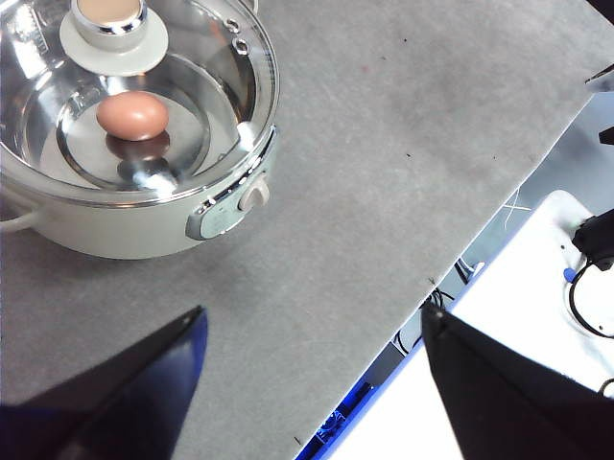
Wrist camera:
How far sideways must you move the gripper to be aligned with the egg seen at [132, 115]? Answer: 15.6 centimeters left
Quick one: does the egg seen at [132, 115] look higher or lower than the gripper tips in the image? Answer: higher
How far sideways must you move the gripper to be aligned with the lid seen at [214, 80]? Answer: 10.1 centimeters left
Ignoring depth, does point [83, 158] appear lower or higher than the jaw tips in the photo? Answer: higher
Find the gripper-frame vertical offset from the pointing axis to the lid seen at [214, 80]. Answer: 5.9 centimeters up
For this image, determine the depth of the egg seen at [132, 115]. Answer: ~37.7 centimeters
